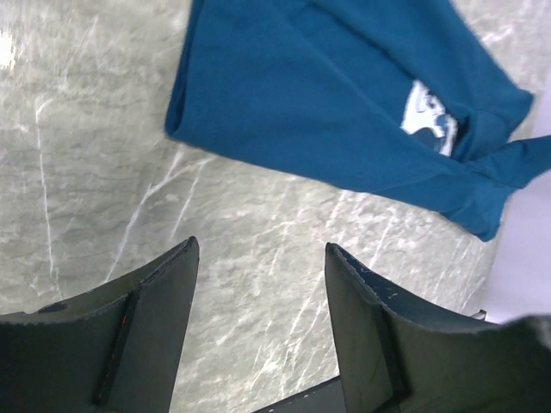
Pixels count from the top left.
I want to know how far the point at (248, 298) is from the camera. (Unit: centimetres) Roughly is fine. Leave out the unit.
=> 30
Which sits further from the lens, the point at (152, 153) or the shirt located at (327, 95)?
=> shirt located at (327, 95)
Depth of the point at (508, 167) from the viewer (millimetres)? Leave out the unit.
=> 509
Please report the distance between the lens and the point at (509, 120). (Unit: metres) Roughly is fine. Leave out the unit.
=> 0.55
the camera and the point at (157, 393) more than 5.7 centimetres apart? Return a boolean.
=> true
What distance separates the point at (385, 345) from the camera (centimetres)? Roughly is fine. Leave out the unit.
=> 7
